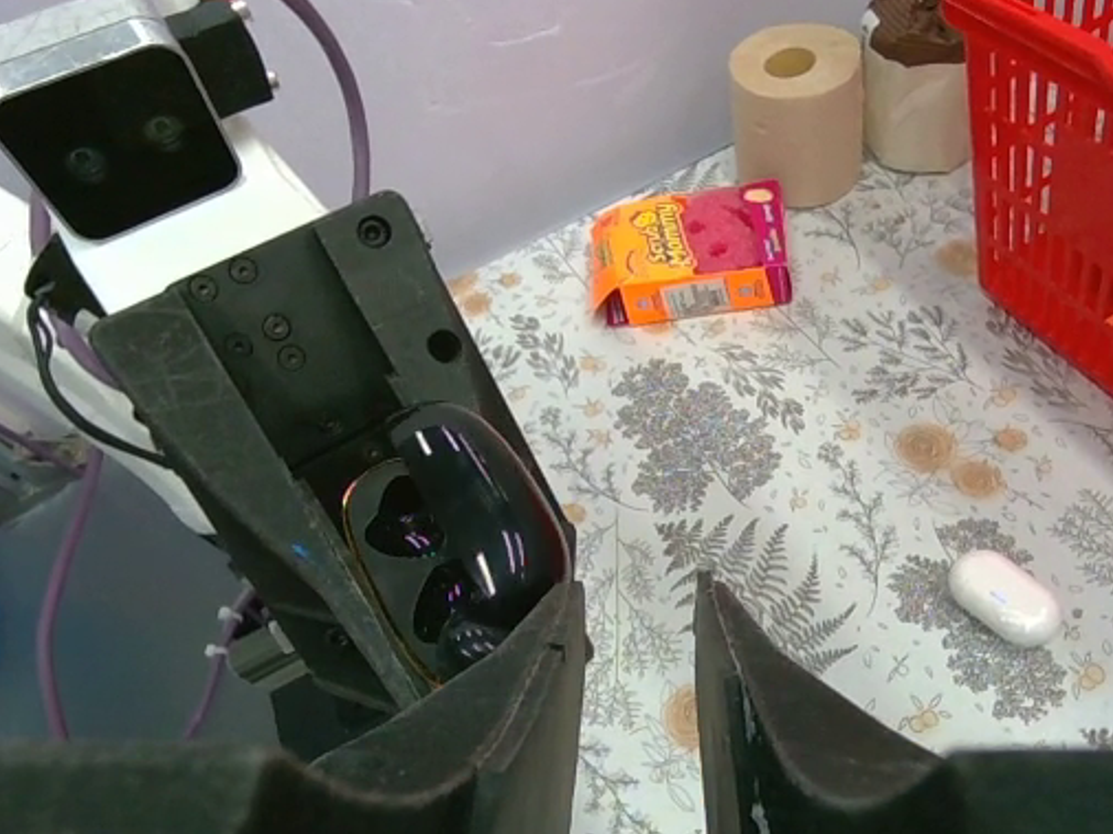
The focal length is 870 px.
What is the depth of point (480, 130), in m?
0.751
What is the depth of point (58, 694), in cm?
62.3
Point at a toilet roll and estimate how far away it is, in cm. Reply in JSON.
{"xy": [795, 75], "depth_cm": 69.1}
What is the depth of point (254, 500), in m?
0.181
